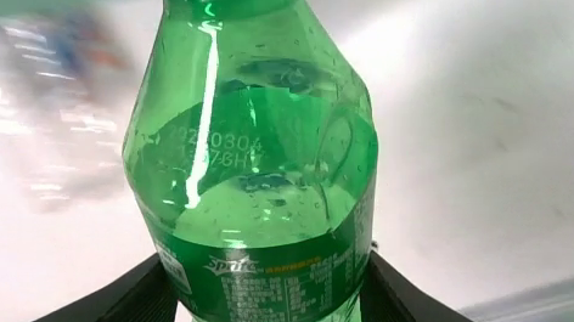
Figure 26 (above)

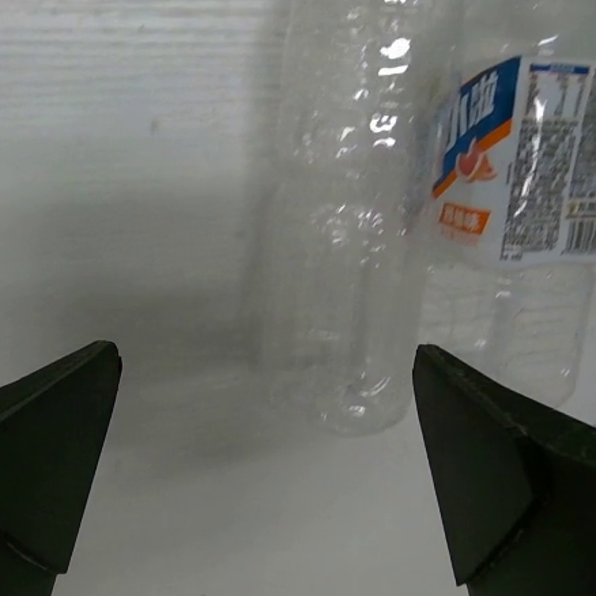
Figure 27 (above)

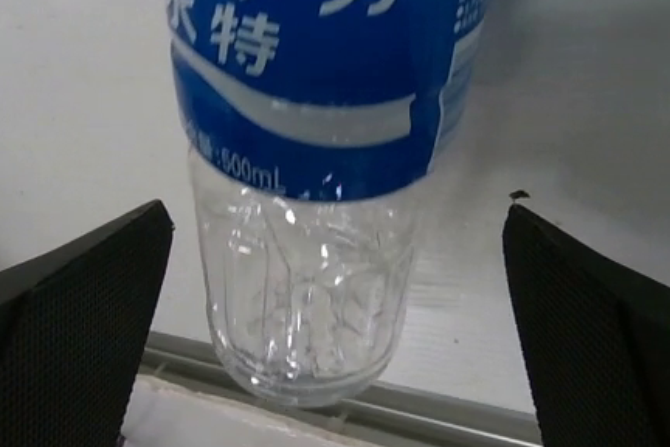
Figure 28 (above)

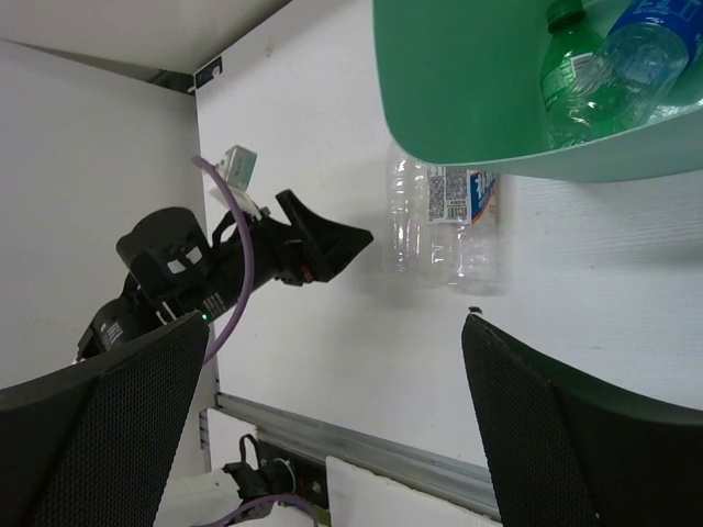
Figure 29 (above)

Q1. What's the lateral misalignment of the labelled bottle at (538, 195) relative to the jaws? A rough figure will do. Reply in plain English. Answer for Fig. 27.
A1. With respect to the gripper tips, the lateral displacement of the labelled bottle at (538, 195) is 95 mm right.

